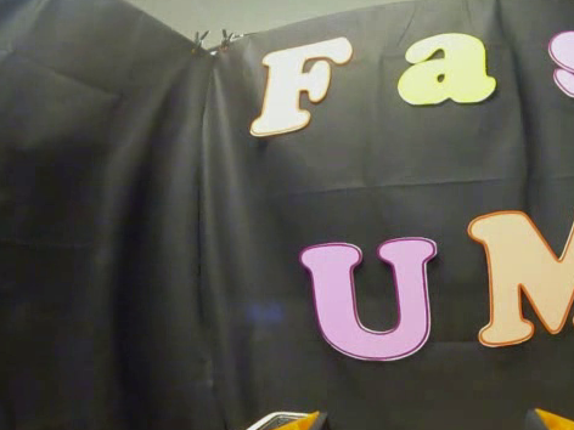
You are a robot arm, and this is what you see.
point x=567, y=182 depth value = 609 mm
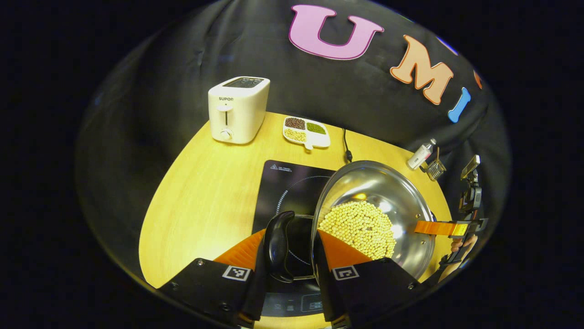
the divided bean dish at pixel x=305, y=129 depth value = 460 mm
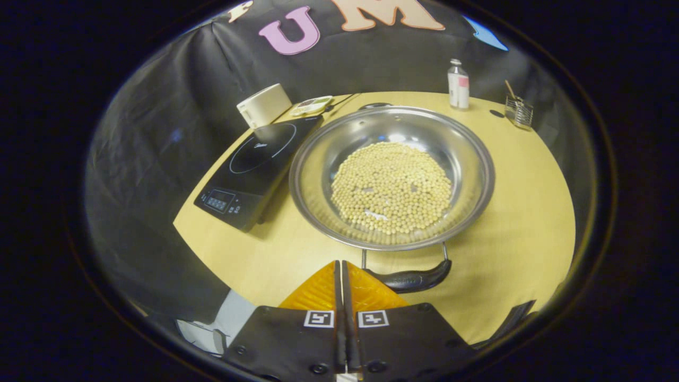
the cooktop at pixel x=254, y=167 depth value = 333 mm
